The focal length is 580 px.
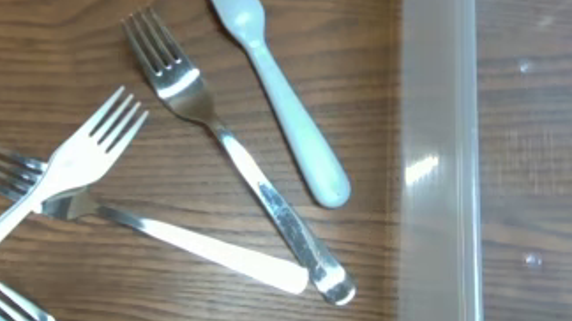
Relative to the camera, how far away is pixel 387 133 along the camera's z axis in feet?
1.114

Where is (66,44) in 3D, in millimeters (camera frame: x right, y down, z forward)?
(-122, -64, 312)

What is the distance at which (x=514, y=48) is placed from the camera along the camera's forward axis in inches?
14.67

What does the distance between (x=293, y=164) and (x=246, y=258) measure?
0.193 feet

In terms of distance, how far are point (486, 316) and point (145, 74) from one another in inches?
9.15

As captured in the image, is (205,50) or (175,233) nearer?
(175,233)

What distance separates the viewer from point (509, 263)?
1.098ft

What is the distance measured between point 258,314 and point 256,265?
1.01 inches

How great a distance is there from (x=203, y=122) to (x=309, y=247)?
0.294ft

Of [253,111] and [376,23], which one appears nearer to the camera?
[253,111]

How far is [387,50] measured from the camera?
35.3 centimetres

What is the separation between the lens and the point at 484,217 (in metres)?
0.339

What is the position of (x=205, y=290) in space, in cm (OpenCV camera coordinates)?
(-4.2, 6.7, 29.4)

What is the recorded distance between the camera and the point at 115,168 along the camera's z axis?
30.0 cm

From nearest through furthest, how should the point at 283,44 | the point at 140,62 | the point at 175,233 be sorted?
the point at 175,233
the point at 140,62
the point at 283,44

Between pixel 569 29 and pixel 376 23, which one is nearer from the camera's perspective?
pixel 376 23

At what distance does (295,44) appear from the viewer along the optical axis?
34.2 cm

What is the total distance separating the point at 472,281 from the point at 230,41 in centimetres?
18.9

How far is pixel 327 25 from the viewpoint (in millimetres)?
349

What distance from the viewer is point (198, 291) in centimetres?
29.3

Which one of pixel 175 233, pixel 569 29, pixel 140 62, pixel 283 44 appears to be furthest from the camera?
pixel 569 29

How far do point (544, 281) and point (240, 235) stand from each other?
0.582 ft

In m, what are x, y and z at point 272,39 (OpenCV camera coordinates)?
(-0.008, -0.071, 0.339)
